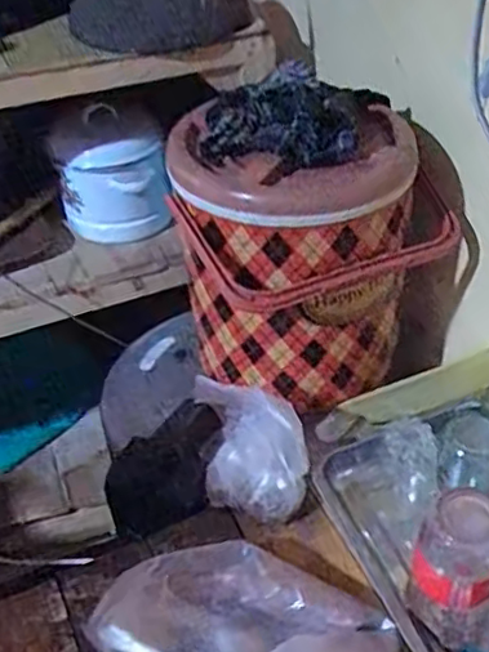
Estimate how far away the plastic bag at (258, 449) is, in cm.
76.1
